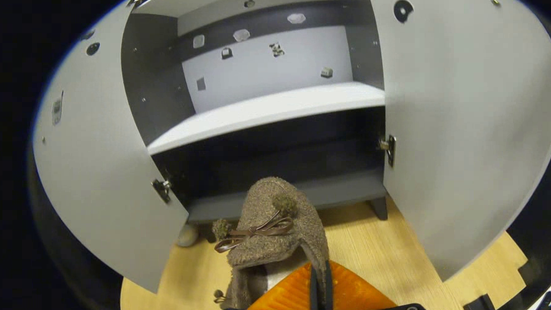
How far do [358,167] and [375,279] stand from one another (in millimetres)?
296

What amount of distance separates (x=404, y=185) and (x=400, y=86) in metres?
0.181

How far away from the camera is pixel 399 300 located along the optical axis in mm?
208

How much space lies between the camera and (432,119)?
0.167 metres

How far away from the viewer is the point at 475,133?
0.103 m

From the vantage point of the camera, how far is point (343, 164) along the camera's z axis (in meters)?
0.466

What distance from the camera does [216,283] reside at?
0.367 metres

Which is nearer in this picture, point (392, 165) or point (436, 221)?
point (436, 221)

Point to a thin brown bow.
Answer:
(255,231)

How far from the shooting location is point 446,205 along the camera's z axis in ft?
0.512

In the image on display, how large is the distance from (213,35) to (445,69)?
24.47 inches

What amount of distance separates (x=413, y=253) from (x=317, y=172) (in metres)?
0.315

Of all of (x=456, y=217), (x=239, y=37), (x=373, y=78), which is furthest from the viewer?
(x=239, y=37)

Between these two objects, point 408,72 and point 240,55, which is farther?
point 240,55

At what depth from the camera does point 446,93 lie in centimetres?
13.2

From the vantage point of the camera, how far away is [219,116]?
44.2 centimetres

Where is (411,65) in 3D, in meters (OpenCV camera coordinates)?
(0.160, -0.134, 0.179)

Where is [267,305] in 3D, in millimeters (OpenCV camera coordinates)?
(-10, 90, 77)
